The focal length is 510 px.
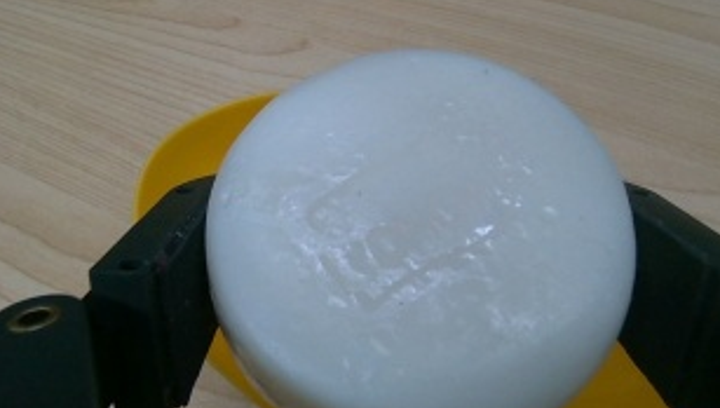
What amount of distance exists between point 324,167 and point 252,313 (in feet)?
0.08

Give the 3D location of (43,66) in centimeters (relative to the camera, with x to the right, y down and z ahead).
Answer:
(-13.5, -5.9, 21.5)

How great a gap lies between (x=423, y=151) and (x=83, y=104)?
0.18 meters

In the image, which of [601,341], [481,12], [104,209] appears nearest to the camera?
[601,341]

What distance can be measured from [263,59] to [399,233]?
154 millimetres

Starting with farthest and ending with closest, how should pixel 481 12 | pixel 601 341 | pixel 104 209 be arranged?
pixel 481 12, pixel 104 209, pixel 601 341

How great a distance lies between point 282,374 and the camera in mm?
68

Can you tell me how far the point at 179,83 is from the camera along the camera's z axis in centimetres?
20.4

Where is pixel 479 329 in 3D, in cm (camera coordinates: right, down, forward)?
(1.6, 1.6, 6.7)

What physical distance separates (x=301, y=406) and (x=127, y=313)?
0.085ft

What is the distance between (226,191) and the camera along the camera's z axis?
78 millimetres

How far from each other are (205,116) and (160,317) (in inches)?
2.41

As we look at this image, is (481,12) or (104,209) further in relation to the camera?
(481,12)

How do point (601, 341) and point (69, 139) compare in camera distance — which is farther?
point (69, 139)

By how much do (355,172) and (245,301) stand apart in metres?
0.02

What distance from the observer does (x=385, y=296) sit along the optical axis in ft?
0.23

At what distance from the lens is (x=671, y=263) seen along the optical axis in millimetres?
74

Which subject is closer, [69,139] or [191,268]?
[191,268]

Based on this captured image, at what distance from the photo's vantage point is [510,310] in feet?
0.22

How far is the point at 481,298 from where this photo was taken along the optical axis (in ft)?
0.22

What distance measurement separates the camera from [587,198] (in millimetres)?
75

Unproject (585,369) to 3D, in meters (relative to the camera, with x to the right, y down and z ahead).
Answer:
(0.030, 0.022, 0.069)

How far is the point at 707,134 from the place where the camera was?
17.5 cm
